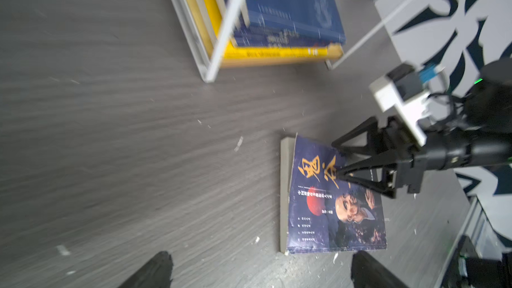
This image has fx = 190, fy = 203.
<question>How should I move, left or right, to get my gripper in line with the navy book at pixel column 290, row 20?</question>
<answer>Right</answer>
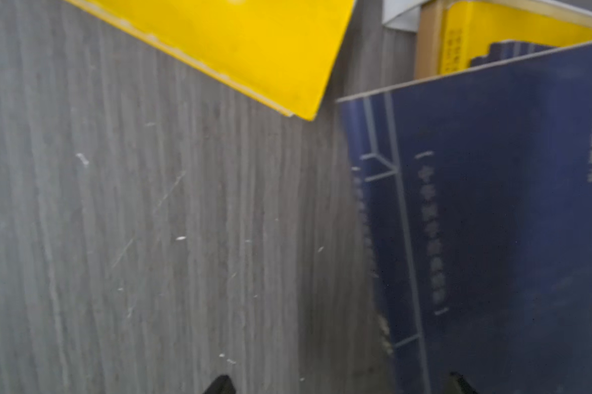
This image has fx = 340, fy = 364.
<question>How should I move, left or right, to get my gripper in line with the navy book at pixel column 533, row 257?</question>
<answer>Right</answer>
